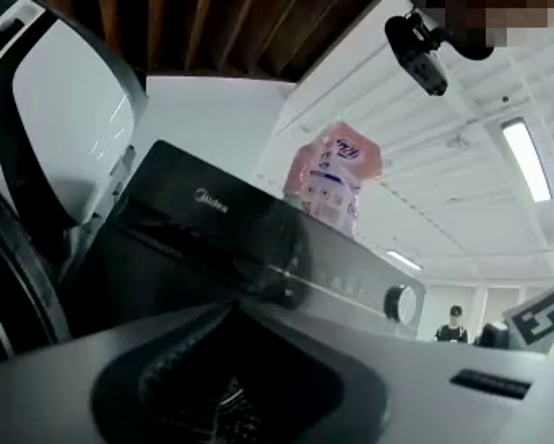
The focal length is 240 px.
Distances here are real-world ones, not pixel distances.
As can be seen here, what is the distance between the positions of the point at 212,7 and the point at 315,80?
1.014 metres

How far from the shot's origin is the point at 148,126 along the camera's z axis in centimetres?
151.3

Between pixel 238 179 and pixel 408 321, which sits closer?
pixel 238 179

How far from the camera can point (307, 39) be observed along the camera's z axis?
1.640 meters

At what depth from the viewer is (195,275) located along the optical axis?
0.915ft

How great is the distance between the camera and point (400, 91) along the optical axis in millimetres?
1914

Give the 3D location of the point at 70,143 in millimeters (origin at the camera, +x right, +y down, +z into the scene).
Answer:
(-386, -140, 346)

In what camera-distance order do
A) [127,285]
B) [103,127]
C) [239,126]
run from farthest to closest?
[239,126], [103,127], [127,285]

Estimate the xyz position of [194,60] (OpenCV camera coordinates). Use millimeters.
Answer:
(-610, -1255, 1587)

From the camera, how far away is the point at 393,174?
121.87 inches

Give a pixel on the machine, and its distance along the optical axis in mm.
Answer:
[239, 243], 304 mm

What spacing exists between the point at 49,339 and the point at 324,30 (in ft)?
6.971

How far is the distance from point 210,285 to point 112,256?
12.0cm

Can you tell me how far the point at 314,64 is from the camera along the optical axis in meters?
1.788

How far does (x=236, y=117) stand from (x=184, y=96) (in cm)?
45.6

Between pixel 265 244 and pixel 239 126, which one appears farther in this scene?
pixel 239 126

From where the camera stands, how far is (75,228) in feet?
1.365

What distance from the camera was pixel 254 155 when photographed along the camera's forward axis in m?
1.969
